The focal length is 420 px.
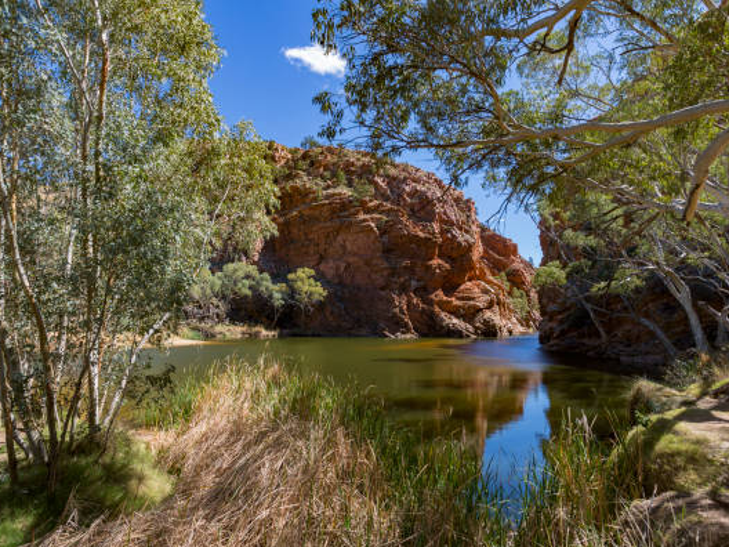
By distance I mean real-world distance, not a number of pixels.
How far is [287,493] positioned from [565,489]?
2.23 metres

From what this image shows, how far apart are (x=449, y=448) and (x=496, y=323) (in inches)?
1504

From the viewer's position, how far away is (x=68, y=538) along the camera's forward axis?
3023 millimetres

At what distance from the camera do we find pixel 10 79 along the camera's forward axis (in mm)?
3318

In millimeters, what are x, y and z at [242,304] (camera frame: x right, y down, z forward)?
(-10276, 2599, 35446)

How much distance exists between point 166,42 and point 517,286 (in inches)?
2261

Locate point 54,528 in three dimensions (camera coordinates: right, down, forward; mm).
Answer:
(-2444, 2007, 3313)

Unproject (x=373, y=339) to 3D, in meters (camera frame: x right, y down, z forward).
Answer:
(0.71, 5.24, 33.99)

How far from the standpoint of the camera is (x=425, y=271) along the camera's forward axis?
1568 inches

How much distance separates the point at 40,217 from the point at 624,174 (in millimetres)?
8215

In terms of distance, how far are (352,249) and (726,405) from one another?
34.4 metres

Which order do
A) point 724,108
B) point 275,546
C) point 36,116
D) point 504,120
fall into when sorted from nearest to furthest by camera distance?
point 275,546
point 36,116
point 724,108
point 504,120

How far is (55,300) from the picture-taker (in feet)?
11.6

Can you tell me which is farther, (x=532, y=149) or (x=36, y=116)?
(x=532, y=149)

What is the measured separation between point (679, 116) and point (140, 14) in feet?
18.4

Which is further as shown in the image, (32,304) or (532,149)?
(532,149)

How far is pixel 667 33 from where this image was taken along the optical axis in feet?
20.4

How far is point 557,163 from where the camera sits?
5662 mm

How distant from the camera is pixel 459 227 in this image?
43479mm

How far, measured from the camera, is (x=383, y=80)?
531 centimetres

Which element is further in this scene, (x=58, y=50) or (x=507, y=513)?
(x=507, y=513)

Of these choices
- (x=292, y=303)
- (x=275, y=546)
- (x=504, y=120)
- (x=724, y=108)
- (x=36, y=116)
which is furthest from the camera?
(x=292, y=303)

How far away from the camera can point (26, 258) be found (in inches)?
147
